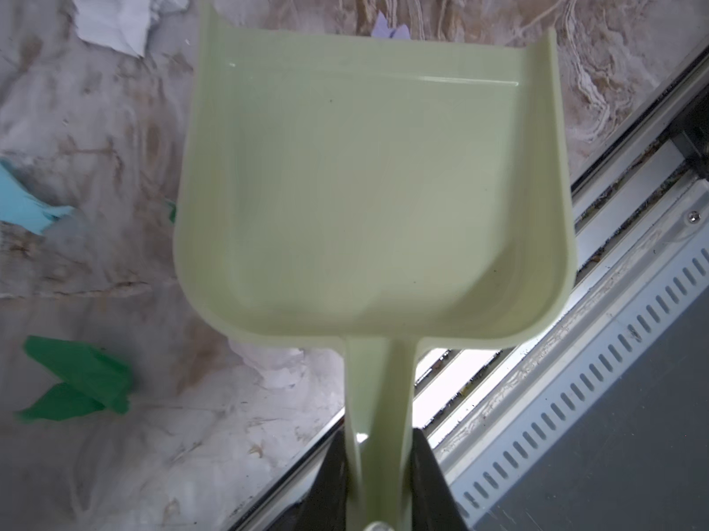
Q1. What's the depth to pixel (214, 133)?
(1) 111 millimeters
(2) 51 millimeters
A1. 1

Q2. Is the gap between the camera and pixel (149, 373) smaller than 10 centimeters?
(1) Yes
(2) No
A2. 2

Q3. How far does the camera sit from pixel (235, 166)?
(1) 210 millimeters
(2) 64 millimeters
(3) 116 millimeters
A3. 3

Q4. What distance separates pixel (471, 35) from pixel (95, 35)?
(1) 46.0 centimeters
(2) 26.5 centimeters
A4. 2

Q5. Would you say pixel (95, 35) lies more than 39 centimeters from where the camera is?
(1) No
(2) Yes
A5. 1

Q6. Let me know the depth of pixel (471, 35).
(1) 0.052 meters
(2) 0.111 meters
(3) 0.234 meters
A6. 3

